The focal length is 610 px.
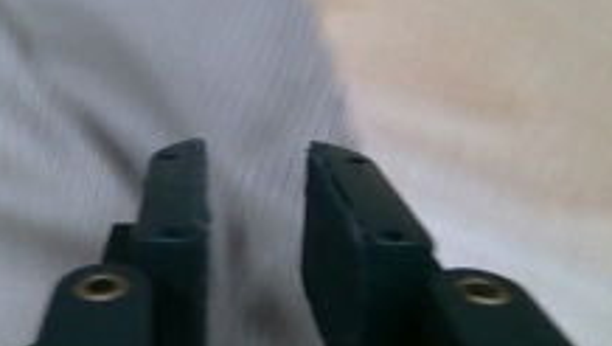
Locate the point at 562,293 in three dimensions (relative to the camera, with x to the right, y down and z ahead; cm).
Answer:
(5.2, 2.5, 13.7)

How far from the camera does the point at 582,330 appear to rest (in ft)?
0.439

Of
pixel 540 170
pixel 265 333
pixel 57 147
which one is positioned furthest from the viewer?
pixel 540 170

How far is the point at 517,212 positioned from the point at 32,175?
0.350 feet

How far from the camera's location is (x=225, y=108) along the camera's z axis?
0.139 meters

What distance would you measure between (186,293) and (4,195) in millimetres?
68

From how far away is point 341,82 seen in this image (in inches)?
5.97

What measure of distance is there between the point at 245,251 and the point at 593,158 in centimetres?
8.7

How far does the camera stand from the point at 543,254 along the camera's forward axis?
0.140 meters

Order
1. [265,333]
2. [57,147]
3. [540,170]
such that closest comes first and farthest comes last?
1. [265,333]
2. [57,147]
3. [540,170]

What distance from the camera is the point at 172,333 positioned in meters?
0.073

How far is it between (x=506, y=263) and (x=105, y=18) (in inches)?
4.44

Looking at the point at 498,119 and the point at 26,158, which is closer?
the point at 26,158

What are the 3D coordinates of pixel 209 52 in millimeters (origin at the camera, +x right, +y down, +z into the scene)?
(-24, -30, 149)

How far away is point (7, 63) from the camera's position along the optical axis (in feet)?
0.463

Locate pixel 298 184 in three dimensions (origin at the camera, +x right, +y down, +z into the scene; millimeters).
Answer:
(-2, 2, 129)

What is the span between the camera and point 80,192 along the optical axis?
12.2cm

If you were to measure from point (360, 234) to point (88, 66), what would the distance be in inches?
3.76

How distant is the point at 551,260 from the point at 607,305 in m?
0.013

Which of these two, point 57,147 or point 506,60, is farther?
point 506,60

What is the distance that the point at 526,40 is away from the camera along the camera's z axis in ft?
0.544

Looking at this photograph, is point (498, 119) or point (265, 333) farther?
point (498, 119)

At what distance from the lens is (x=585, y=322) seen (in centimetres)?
13.5
